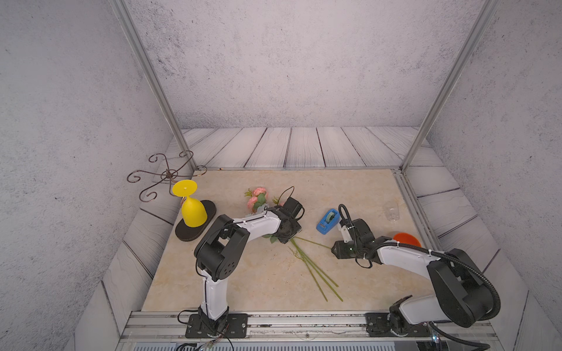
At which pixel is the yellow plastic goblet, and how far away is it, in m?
(193, 212), 0.770 m
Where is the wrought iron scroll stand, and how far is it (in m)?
(169, 174), 0.774 m
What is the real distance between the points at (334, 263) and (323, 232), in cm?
13.7
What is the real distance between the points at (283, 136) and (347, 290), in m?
0.75
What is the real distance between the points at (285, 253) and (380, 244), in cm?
40.5
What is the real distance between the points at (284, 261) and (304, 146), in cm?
59.3
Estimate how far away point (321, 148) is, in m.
1.18
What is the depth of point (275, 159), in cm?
123.3
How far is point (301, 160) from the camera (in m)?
1.24
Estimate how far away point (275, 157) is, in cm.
122.3
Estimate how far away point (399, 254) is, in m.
0.57
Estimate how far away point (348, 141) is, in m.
1.15
